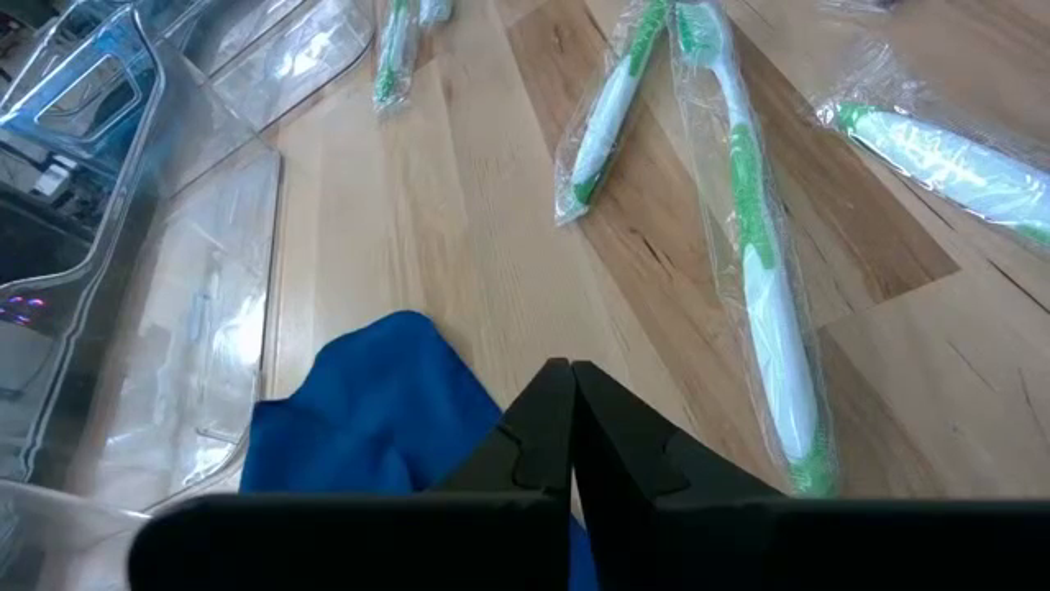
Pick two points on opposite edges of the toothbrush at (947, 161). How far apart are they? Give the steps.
True size ≈ 1.4 cm
Edge pixels: (936, 189), (959, 136)
Size in the image = sqrt((959 - 936)^2 + (189 - 136)^2) = 58 px
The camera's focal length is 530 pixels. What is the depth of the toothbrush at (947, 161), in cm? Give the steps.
Distance = focal length * true size / size in the image = 530 * 1.4 / 58 = 12.8 cm
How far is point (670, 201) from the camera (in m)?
0.185
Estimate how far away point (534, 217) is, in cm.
21.5
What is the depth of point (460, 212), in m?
0.238
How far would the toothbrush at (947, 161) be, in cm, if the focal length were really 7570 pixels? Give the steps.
Distance = focal length * true size / size in the image = 7570 * 1.4 / 58 = 182.7 cm
